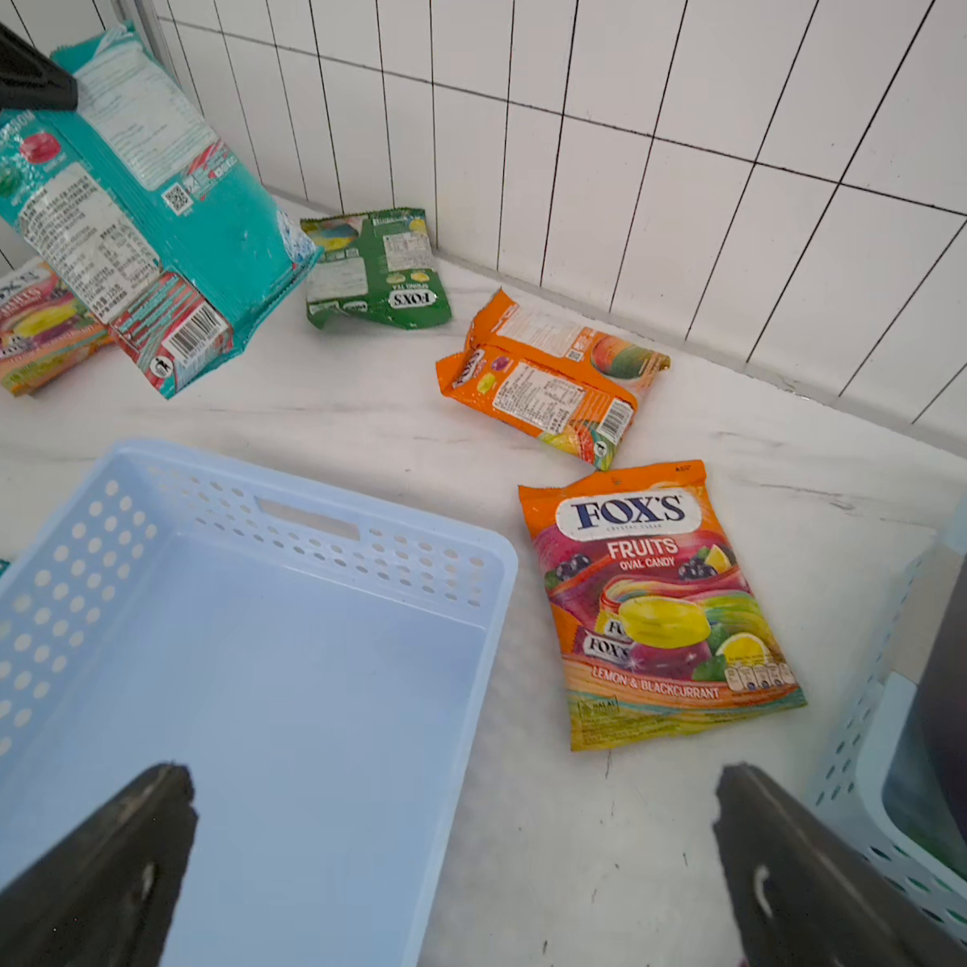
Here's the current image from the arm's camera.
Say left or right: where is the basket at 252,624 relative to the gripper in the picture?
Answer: left
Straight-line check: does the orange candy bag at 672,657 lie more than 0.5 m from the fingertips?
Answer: No
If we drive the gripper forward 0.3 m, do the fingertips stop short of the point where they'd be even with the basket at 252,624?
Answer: No
